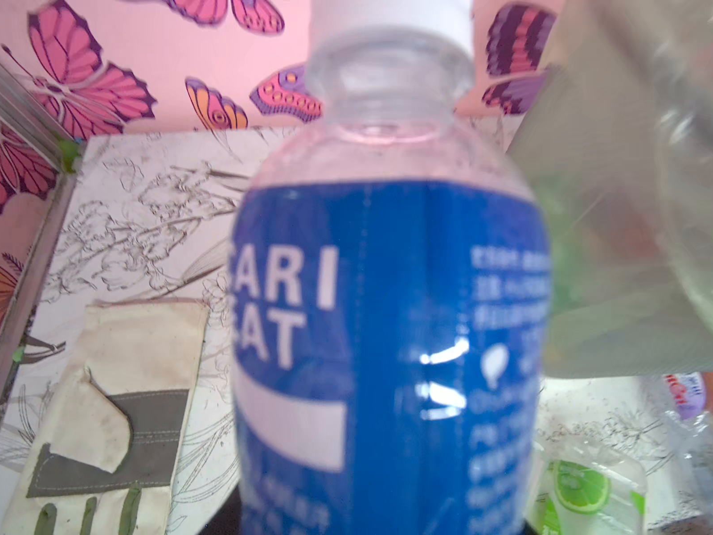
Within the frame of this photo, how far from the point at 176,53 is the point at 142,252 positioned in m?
0.239

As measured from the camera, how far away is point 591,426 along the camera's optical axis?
313 millimetres

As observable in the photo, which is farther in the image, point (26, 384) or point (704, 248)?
point (26, 384)

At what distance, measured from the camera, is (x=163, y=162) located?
43.5cm

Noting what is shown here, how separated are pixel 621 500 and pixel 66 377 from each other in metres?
0.518

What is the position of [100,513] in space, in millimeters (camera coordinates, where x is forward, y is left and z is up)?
(271, 220, -199)

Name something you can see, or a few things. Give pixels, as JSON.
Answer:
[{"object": "blue label", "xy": [385, 323]}]

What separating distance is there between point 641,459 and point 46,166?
83.8cm

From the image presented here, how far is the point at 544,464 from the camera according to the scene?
298 mm

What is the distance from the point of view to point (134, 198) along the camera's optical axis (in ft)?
1.345

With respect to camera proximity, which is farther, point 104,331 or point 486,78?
point 486,78

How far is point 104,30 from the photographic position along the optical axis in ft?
1.166

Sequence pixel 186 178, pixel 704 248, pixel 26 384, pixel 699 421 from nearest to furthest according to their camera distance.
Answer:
pixel 704 248
pixel 699 421
pixel 26 384
pixel 186 178

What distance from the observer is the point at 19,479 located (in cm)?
28.2

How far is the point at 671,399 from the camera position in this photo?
29.2 centimetres

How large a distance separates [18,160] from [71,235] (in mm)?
151

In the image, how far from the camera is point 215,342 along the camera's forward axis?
34.0 cm

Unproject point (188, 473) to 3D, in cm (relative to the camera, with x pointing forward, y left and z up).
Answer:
(29.2, 15.7, -18.1)
